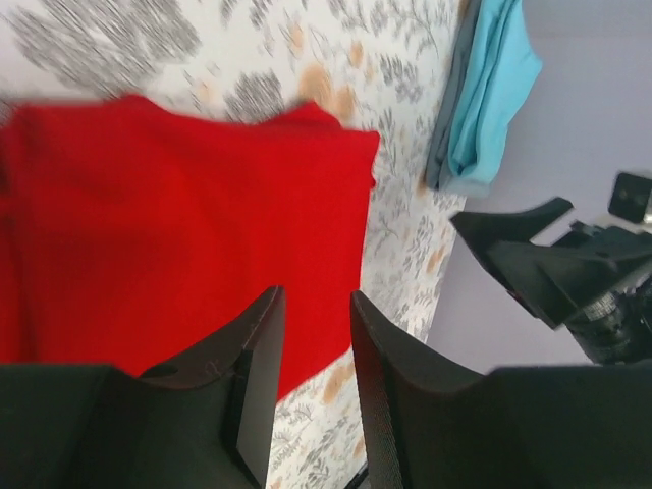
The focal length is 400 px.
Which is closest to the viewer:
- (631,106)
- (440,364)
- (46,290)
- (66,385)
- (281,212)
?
(66,385)

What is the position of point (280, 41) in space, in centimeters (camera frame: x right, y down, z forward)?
(-2.2, -12.0, 23.0)

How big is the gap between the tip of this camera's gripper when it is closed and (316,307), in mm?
174

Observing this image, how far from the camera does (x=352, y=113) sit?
0.32 meters

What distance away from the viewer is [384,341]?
91 millimetres

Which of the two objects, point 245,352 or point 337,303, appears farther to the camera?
point 337,303

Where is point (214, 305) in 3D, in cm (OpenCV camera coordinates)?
(-5.9, 3.2, 22.7)

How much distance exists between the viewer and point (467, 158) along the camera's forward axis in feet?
1.52

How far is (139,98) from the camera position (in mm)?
168

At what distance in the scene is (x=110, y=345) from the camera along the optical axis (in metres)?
0.18

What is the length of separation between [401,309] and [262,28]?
0.45 m

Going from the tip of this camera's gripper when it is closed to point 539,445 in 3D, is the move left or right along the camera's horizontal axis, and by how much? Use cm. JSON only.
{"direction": "right", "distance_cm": 1.7}

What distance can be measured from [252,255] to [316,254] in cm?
7.0

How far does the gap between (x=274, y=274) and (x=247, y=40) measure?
5.49 inches

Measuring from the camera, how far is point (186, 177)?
0.19m

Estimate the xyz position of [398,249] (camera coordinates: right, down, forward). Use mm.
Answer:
(100, 1, 494)

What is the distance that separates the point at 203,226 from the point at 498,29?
16.13 inches

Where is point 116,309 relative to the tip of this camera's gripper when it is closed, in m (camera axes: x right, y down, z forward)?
(-0.089, 0.009, 0.029)

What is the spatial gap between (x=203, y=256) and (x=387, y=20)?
0.25 metres

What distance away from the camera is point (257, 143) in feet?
0.71

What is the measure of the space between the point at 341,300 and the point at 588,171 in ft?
1.74

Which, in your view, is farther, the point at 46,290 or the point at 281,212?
the point at 281,212

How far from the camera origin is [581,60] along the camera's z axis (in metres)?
0.62

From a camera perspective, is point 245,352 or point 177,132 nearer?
point 245,352

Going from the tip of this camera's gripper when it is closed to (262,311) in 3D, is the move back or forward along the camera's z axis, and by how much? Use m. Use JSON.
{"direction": "back", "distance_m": 0.035}

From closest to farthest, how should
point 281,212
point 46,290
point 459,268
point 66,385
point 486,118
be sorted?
point 66,385
point 46,290
point 281,212
point 486,118
point 459,268

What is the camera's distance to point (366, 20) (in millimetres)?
296
